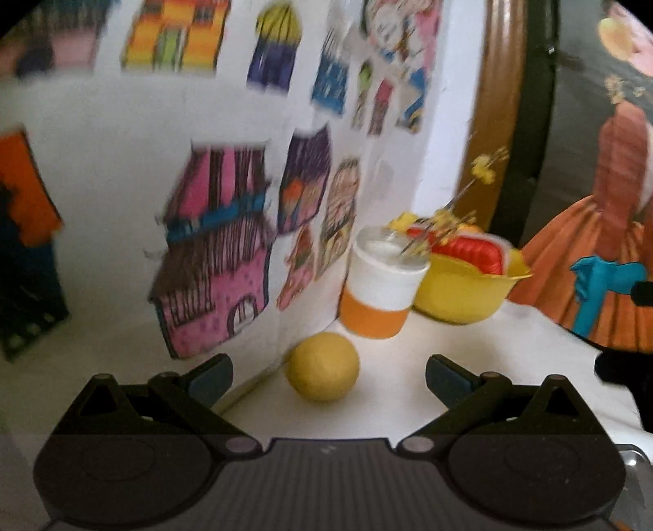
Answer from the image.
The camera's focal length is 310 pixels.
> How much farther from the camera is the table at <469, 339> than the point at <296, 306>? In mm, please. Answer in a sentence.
I'd say 136 mm.
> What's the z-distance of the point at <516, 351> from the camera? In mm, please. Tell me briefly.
Roughly 359 mm.
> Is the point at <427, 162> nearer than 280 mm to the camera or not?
No.
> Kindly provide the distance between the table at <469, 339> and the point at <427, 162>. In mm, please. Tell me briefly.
~324 mm
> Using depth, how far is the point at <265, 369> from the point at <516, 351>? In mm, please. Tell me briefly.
Roughly 343 mm in a straight line.
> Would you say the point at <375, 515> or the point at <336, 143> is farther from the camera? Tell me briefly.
The point at <336, 143>, I'd say.
